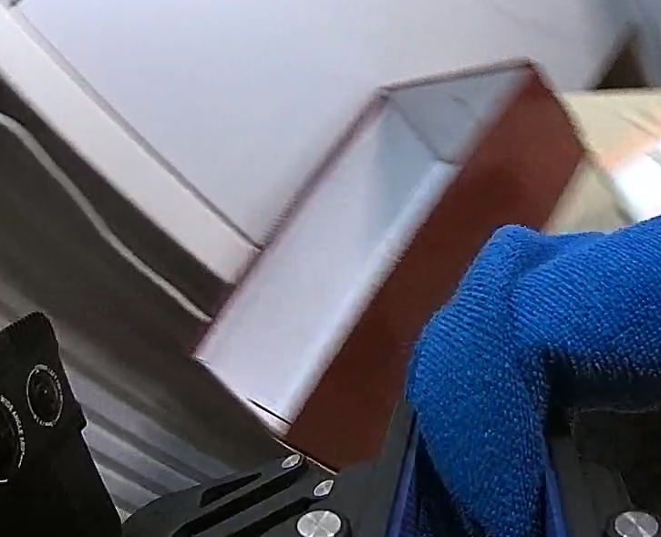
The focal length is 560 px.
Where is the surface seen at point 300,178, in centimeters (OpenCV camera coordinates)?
(-2.9, -8.1, 50.8)

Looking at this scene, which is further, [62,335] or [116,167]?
[62,335]

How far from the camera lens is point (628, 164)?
0.308 metres

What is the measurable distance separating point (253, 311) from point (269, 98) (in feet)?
0.602

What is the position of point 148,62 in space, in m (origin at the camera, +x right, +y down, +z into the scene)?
(-0.157, -0.163, 0.424)

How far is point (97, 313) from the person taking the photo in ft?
1.856

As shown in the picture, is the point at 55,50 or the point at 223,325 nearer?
the point at 55,50

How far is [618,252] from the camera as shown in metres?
0.096

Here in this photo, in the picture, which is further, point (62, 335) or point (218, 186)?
point (62, 335)

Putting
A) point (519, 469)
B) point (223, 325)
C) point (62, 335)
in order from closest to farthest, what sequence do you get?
point (519, 469), point (223, 325), point (62, 335)

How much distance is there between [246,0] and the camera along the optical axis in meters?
0.451

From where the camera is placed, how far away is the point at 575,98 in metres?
0.469

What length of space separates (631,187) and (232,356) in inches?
13.47

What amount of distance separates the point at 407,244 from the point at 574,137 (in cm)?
17.8

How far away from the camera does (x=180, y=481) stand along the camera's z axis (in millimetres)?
638

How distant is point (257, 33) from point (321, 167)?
0.136 meters

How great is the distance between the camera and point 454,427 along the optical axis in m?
0.094

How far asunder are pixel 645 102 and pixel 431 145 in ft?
0.711

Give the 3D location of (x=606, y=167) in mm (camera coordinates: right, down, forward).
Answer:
(173, -66, 323)

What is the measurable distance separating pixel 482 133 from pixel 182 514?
0.940ft

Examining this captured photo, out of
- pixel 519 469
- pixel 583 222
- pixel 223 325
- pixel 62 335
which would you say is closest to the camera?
pixel 519 469

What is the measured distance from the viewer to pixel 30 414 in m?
0.144

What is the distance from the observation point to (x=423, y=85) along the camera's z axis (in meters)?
0.469
